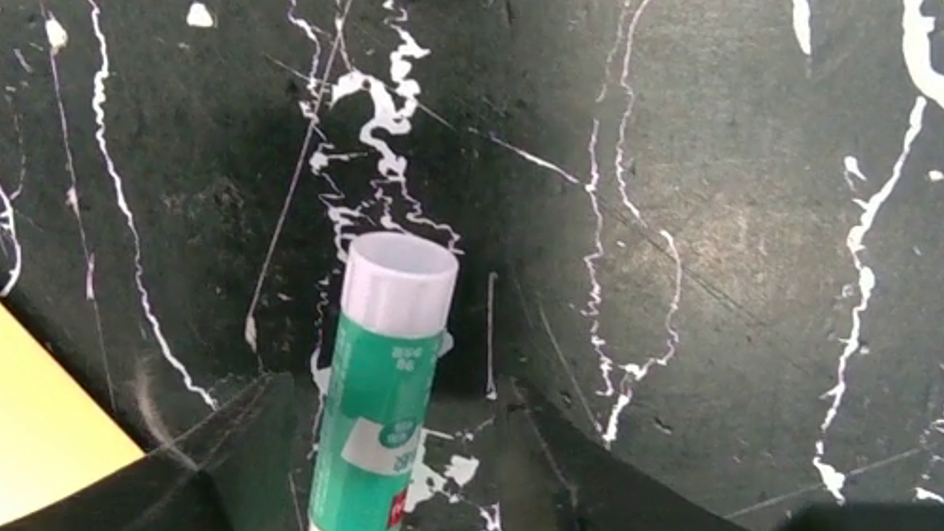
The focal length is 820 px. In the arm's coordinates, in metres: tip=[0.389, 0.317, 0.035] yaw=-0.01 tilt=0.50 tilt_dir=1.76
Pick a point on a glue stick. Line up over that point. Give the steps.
Glue stick: at (398, 281)
Going straight down, the gripper lands at: (388, 394)
Gap right in the image ~ 0.003 m
Gap up in the image ~ 0.023 m
Image right, in the arm's axes = (cos(yaw), sin(yaw)) = (cos(-0.01), sin(-0.01)) = (1.000, -0.010)
Image up, in the arm's axes = (-sin(yaw), cos(yaw)) = (0.010, 1.000)
Move = gap right * image right + gap up * image up = 0.003 * (1.000, -0.010) + 0.023 * (0.010, 1.000) = (0.003, 0.023) m
Goal = tip + move = (0.389, 0.317) + (0.003, 0.023) = (0.392, 0.340) m
Length of the move = sqrt(0.003**2 + 0.023**2) = 0.023 m
Lined up before the move (within 0.02 m)? 0.023 >= 0.02, so no
